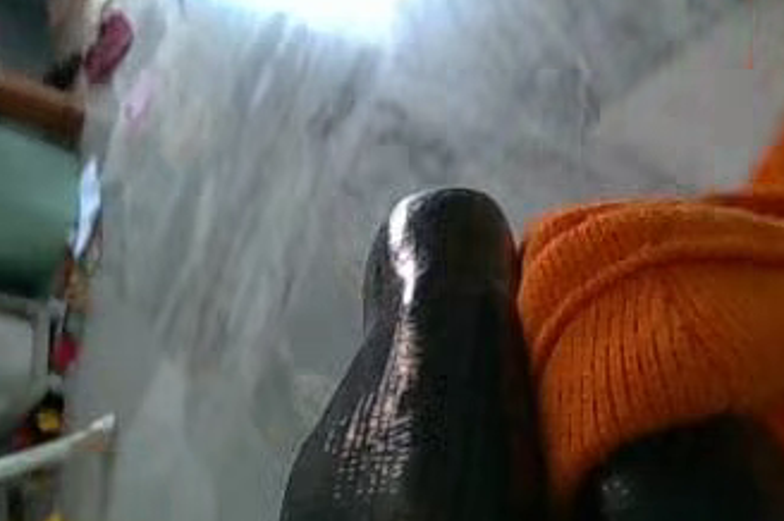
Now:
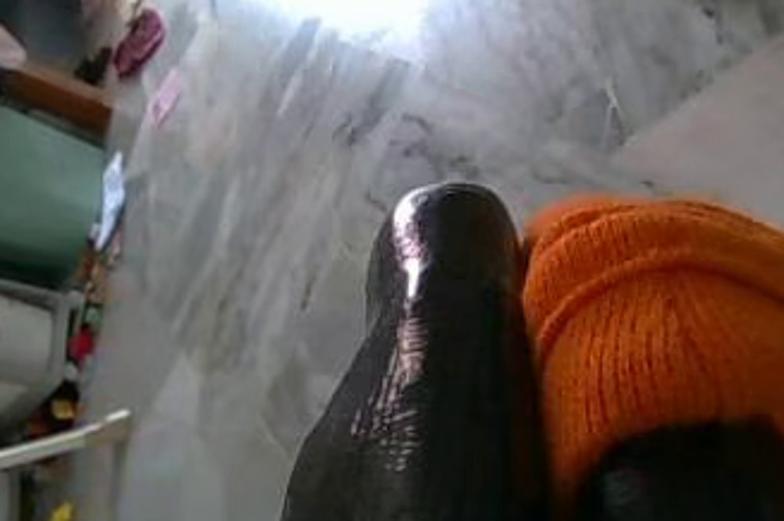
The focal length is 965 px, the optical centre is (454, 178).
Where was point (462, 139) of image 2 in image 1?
[436, 123]
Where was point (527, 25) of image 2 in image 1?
[496, 4]
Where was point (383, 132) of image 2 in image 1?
[357, 121]
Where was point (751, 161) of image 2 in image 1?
[728, 127]
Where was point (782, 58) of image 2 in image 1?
[754, 21]
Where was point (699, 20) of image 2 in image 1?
out of view
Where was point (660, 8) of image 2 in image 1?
out of view
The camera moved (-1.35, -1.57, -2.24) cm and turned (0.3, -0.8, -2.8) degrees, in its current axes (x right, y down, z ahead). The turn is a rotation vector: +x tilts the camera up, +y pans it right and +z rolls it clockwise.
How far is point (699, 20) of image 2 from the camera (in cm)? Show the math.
In image 1: out of view, so can't triangulate
Estimated depth: about 111.7 cm
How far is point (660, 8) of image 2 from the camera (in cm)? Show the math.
In image 1: out of view, so can't triangulate
Estimated depth: about 116.9 cm
